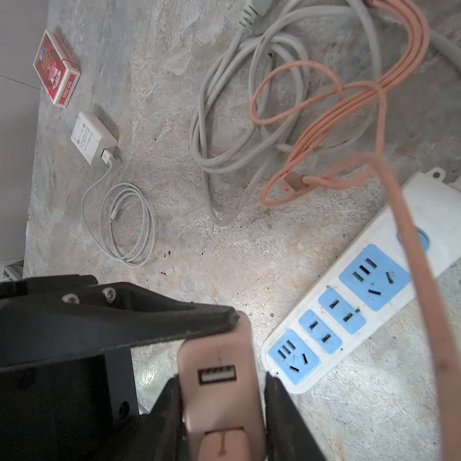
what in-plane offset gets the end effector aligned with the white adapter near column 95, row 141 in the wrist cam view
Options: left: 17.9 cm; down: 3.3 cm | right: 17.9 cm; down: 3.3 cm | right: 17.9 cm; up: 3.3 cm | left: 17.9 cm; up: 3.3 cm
left: 17.9 cm; up: 3.3 cm
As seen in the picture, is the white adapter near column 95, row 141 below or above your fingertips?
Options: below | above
above
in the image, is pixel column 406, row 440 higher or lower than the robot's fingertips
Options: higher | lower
lower
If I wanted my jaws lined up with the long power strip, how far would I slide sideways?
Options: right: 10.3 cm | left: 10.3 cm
right: 10.3 cm
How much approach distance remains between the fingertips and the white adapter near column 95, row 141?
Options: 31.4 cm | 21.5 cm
31.4 cm
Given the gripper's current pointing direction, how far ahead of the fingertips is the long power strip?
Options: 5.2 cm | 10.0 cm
10.0 cm
